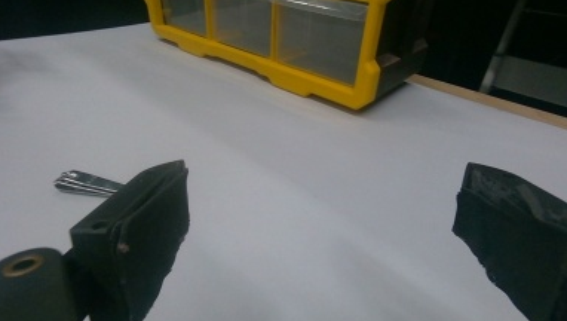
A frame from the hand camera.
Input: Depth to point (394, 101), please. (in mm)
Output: roughly 373 millimeters
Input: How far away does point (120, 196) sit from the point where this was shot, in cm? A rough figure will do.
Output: roughly 7 centimeters
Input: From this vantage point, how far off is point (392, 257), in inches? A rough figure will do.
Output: roughly 7 inches
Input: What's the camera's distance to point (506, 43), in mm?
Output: roughly 1332 millimeters
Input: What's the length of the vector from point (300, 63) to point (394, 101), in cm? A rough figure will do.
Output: roughly 12 centimeters
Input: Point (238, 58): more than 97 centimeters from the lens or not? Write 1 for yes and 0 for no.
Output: 0
